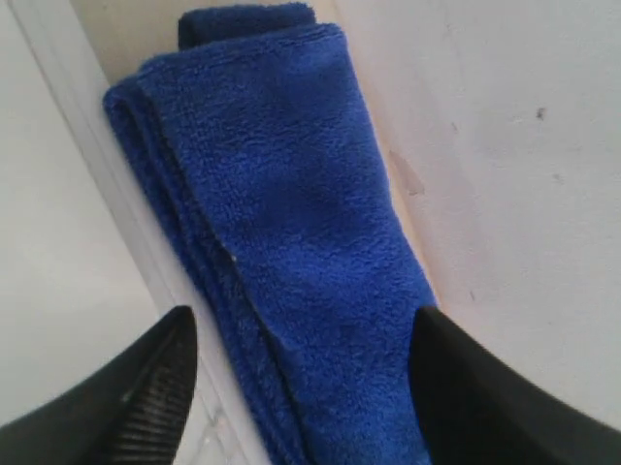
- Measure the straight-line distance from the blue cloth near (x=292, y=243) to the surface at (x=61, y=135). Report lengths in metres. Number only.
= 0.069
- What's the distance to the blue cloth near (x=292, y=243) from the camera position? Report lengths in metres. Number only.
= 0.131
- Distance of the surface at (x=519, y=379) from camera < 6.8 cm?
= No.
